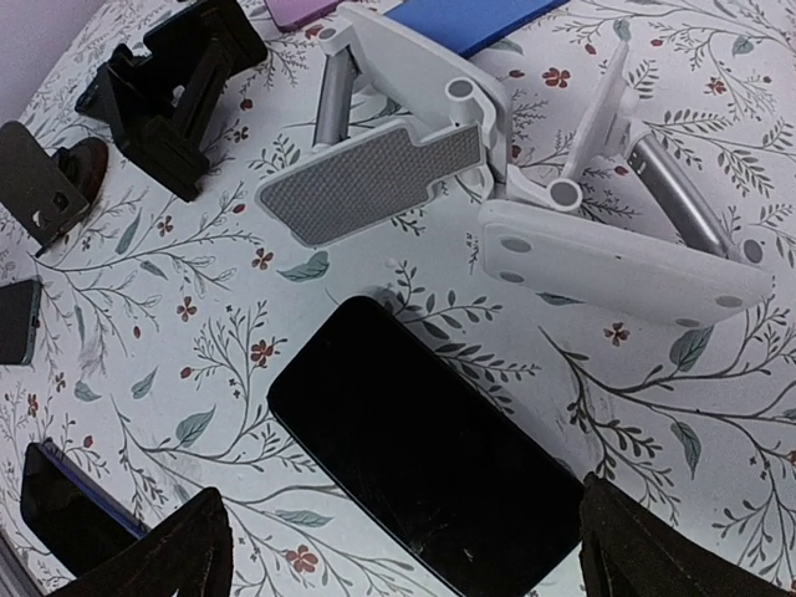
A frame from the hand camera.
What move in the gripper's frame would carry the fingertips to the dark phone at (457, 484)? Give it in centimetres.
right: 2.2 cm, down: 5.1 cm, forward: 5.0 cm
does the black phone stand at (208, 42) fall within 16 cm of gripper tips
nope
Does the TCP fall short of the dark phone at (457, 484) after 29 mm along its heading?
yep
